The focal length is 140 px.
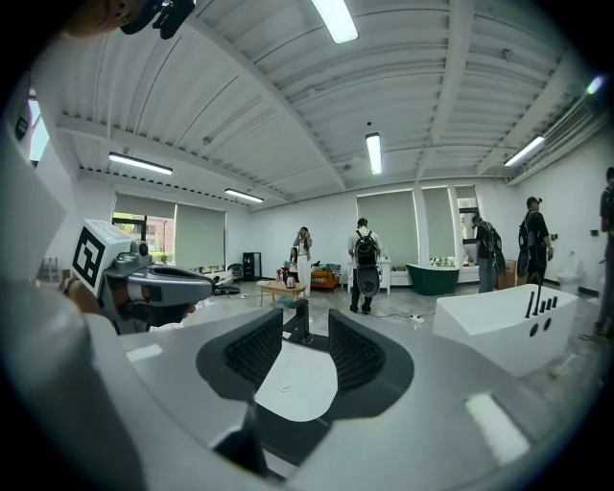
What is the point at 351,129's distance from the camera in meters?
1.86

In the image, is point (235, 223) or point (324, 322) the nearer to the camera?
point (324, 322)

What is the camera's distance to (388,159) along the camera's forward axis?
8.582 feet

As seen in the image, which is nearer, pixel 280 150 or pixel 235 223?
pixel 280 150

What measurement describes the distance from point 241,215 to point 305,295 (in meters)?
3.93

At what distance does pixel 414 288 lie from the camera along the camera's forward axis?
9.186 feet

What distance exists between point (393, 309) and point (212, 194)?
558.3cm

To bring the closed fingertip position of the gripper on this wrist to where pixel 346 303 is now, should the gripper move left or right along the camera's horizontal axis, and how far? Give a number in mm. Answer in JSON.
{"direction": "right", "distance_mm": 785}

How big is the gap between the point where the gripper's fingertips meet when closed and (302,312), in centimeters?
52.3

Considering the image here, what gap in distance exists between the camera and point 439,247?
298.2 centimetres

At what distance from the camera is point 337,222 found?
420.1 centimetres

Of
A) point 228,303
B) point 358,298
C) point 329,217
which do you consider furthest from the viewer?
point 329,217

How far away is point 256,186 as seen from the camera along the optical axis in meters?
3.49

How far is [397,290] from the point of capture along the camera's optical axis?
3175 mm

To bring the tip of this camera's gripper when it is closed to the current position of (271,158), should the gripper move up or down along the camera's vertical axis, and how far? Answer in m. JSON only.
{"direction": "up", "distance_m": 1.649}

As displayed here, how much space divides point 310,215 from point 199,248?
12.327 ft

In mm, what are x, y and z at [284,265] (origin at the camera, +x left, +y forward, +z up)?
(747, 4463, -779)

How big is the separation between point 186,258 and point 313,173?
4.41 meters

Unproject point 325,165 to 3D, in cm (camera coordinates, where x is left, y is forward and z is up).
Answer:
(-33.1, 258.1, 142.9)

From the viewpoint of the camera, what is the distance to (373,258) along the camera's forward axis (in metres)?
2.02

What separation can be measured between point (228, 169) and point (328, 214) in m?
2.91

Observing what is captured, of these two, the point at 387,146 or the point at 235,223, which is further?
the point at 235,223

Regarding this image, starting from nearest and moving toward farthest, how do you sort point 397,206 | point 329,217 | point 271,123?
1. point 271,123
2. point 397,206
3. point 329,217

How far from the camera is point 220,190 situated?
3815 millimetres

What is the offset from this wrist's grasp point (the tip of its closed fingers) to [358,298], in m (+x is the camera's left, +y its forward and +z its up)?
(-0.869, 2.227, -0.958)

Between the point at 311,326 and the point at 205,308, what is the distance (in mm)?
2258

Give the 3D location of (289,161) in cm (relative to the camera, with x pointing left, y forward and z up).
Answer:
(38.9, 273.7, 160.6)
